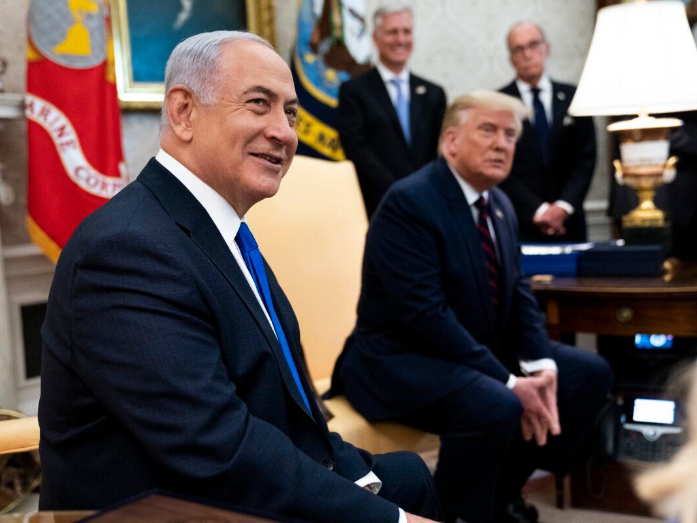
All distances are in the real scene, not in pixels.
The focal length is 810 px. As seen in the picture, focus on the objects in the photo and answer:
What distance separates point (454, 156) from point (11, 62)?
2084 millimetres

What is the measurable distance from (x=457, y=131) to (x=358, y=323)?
0.72 metres

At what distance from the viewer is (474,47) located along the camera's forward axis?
5.26 m

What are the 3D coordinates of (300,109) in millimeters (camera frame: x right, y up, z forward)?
(-244, 766, 4101)

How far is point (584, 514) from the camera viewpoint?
9.55 ft

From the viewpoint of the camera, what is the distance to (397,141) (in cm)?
378

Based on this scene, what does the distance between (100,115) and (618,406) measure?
229 centimetres

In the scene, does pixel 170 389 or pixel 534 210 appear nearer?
pixel 170 389

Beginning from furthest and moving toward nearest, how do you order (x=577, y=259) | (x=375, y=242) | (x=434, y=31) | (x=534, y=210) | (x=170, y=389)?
(x=434, y=31) → (x=534, y=210) → (x=577, y=259) → (x=375, y=242) → (x=170, y=389)

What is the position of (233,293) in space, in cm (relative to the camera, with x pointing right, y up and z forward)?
(-19, -5, 134)

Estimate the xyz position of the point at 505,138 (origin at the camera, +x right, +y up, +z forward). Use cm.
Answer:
(52, 41, 268)

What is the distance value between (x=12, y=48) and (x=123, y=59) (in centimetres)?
53

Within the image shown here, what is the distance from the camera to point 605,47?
293 cm

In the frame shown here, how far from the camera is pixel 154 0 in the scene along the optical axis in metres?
3.99

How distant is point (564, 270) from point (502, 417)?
933 mm

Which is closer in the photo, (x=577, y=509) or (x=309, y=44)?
(x=577, y=509)

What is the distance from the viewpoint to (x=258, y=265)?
60.7 inches

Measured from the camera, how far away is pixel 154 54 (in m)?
4.01

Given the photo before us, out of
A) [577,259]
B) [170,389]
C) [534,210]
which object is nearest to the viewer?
[170,389]

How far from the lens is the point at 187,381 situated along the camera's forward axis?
118cm

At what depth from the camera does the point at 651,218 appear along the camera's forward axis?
312cm

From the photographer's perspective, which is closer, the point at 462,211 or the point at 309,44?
the point at 462,211

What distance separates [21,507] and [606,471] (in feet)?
6.41
